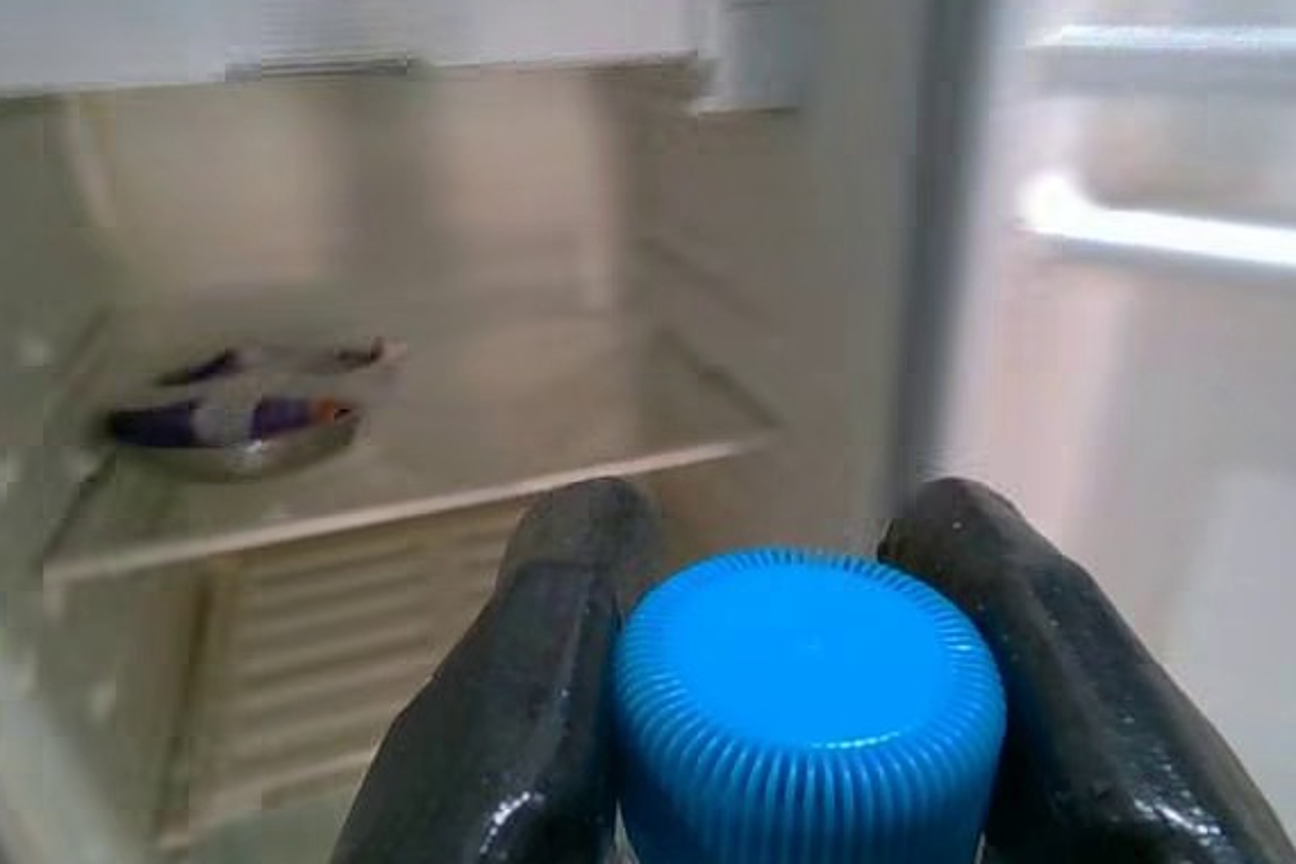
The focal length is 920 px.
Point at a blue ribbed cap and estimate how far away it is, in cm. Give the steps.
Location: (812, 715)
Edges: (619, 751), (997, 751)
Span in the image = 997 − 619 = 378 px
Physical span ≈ 2.7 cm
Depth = focal length × physical span ÷ span in the image = 920 × 2.7 ÷ 378 = 6.6 cm
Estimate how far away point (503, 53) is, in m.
0.396
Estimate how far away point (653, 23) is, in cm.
40.9
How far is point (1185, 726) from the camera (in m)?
0.063
